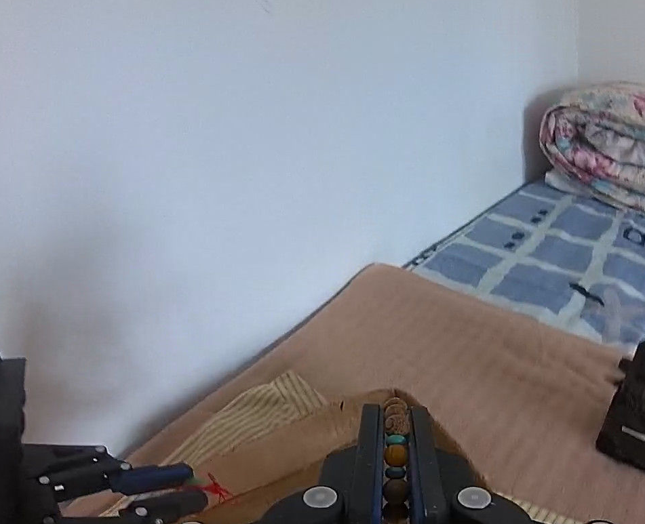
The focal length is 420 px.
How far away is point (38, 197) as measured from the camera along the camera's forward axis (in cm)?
32.5

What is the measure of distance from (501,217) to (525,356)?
0.494 metres

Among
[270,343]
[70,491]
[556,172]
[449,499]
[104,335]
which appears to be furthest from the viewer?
[556,172]

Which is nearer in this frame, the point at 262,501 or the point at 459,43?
the point at 262,501

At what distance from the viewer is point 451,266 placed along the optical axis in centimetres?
72.8

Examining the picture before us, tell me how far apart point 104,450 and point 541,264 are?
0.729 meters

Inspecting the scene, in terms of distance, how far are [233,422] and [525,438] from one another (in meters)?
0.335

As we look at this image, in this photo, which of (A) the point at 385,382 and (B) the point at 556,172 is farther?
(B) the point at 556,172

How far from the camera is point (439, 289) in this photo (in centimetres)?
62.7

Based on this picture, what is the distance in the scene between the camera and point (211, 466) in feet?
1.126

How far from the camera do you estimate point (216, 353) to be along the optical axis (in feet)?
1.737

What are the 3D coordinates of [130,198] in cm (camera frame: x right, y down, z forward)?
(-19.9, -6.9, 39.5)

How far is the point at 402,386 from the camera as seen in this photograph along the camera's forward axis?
0.481m

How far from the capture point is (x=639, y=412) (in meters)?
0.297

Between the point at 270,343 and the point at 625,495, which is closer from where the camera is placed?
the point at 625,495

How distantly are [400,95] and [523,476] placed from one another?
1.861 feet

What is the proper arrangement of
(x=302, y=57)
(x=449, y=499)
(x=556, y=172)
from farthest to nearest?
(x=556, y=172) > (x=302, y=57) > (x=449, y=499)

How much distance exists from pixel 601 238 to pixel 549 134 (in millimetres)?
334

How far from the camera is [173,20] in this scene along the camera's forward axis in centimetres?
35.7

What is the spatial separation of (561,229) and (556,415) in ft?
1.799

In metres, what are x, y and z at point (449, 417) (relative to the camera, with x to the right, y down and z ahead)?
(0.140, 0.174, 0.429)

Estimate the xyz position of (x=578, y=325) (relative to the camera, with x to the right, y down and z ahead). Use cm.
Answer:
(37.8, 8.9, 53.0)

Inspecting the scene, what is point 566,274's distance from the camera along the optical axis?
0.649m
